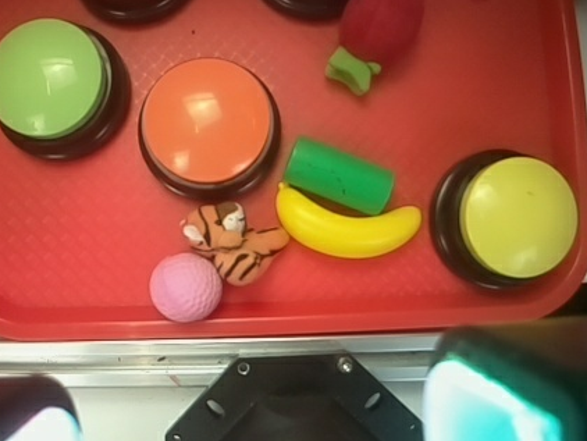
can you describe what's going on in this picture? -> a red tray holds some big round buttons with black bases, along with a banana, a green cylinder, a small striped tiger toy and a pink ball. a red object with a green end sits near the top. parts of a dark gripper show along the bottom edge.
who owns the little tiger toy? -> can't tell from the photo
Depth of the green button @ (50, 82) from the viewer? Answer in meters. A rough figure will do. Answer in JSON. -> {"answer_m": 0.25}
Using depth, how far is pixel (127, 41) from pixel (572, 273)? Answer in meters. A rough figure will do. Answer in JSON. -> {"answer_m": 0.32}
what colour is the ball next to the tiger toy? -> pink
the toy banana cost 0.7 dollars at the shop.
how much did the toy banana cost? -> 0.7 dollars
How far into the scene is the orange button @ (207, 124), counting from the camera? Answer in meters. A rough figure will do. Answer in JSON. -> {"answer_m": 0.26}
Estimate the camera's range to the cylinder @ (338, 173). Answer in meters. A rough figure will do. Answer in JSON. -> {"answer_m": 0.27}
